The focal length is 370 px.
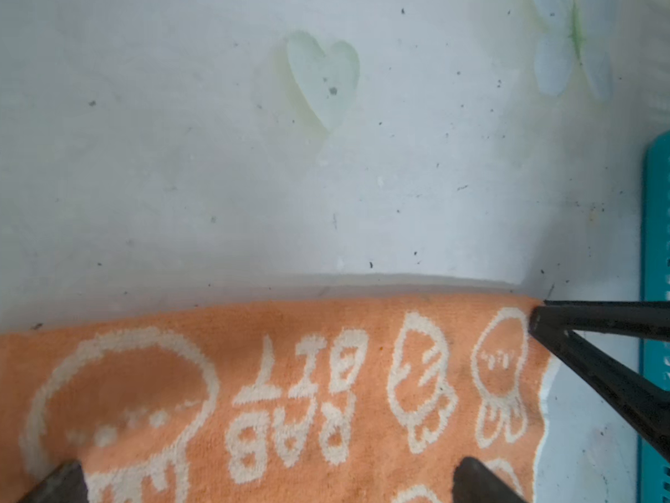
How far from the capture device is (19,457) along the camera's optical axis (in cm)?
8.7

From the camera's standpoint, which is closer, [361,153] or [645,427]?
[361,153]

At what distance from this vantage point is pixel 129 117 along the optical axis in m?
0.11

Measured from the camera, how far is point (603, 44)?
274mm

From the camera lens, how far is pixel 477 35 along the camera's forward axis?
0.659ft

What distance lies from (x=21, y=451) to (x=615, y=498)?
373 millimetres

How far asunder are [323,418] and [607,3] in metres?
0.30

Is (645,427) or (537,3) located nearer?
(645,427)

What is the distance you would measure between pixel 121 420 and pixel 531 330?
20.2 centimetres

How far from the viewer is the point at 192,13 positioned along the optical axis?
0.386 feet

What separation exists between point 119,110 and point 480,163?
167 mm

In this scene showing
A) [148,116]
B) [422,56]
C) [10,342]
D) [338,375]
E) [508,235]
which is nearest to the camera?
[10,342]

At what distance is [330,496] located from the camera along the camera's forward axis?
0.473 feet

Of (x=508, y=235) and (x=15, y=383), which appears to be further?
(x=508, y=235)

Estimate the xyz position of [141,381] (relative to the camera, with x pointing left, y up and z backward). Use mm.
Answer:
(59, -37, -104)

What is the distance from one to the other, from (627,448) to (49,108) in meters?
0.40

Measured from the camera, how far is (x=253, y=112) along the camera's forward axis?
0.428 feet

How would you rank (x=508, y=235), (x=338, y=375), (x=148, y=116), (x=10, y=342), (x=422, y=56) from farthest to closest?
(x=508, y=235), (x=422, y=56), (x=338, y=375), (x=148, y=116), (x=10, y=342)

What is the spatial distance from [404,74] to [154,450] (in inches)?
6.61

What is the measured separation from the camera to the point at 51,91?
9.4 cm

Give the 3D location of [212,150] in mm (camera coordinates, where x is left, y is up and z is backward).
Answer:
(42, 32, -121)

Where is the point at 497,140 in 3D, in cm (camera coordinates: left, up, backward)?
(-8.0, 5.2, -21.1)

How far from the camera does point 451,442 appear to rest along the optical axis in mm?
185
